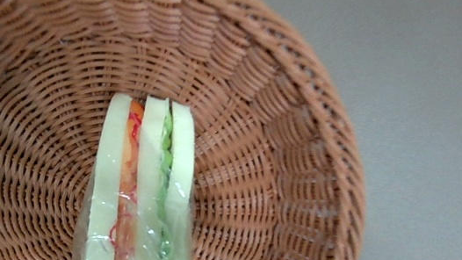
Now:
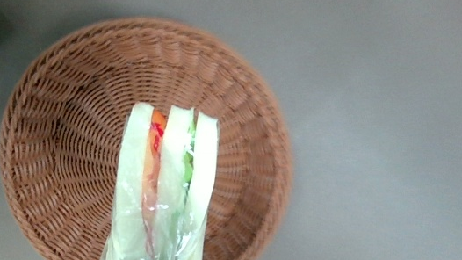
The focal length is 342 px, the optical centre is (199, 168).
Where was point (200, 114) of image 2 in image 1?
moved
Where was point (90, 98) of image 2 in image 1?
[6, 108]
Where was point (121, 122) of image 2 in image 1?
[62, 142]
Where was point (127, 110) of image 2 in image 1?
[69, 121]
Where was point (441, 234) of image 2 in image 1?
out of view
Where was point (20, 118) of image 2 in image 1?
out of view
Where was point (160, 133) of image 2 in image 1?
moved
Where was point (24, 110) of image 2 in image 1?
out of view
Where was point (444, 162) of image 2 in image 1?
out of view
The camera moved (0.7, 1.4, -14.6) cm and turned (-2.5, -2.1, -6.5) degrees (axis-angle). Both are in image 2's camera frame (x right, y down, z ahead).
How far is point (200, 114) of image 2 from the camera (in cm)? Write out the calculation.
Match in image 1: it moved, so can't triangulate
Depth by eye: about 16.1 cm
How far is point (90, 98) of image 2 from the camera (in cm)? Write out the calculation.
Match in image 1: (6, 108)
Lens distortion: small
Corrected for the turn = (6, 108) rotated by (2.5, 2.1, 6.5) degrees = (29, 73)
Shift in x = 29 - 90 = -61 px
Pixels from centre = 29 - 199 = -170 px
Depth = (focal length * move right - pixels from centre * move ahead) / shift = (342 * 0.7 - (-170) * (-14.6)) / (-61) = (239.4 - 2482) / (-61) = -2242.6 / (-61) = 36.8 cm
